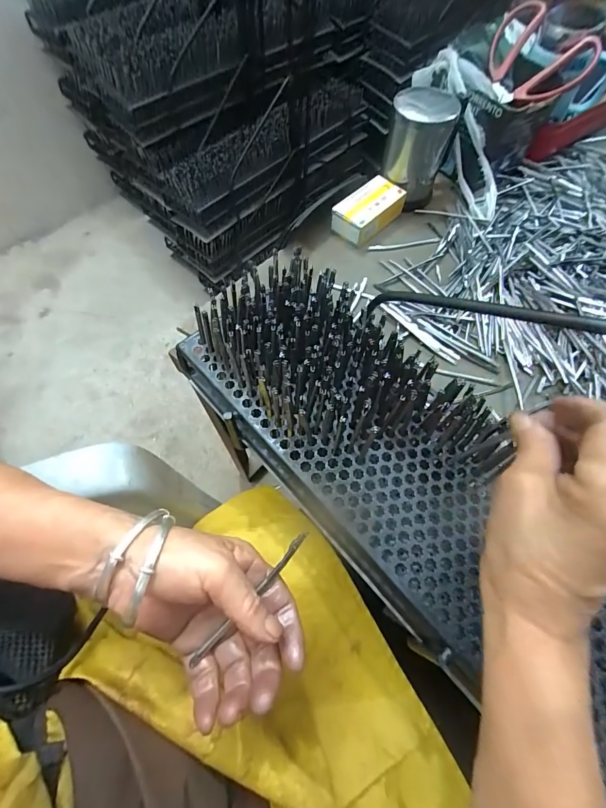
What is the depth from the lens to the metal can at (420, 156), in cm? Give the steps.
Opposite edges: (445, 91), (403, 210)
Actual size across the line of sight ≈ 17.1 cm
Size in pixels = √((445 − 403)² + (210 − 91)²) = 126 px
Focal length ≈ 360 px
Depth = focal length × actual size / size in pixels = 360 × 17.1 / 126 = 48.9 cm
